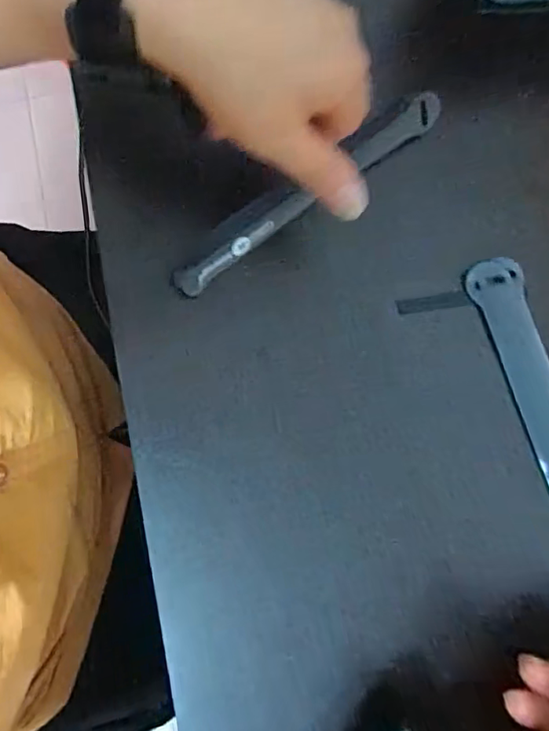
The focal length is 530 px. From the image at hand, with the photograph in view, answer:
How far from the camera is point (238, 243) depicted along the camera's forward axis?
313mm

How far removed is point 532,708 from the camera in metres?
0.302

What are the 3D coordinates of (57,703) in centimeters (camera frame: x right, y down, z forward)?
(-15.5, 22.1, 40.8)

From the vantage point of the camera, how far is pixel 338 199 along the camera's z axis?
0.266 meters

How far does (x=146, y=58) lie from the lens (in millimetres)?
219

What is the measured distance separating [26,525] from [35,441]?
40 millimetres

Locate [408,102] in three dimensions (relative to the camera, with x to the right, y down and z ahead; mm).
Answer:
(82, -168, 319)

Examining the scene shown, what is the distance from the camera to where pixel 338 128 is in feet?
0.872

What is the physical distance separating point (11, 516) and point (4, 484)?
15mm

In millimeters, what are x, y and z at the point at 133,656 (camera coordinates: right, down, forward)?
(-117, 216, 467)

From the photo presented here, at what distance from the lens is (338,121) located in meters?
0.259

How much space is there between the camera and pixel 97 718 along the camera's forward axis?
1.525 feet

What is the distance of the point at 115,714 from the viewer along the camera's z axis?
1.554ft

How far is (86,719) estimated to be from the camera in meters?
0.459
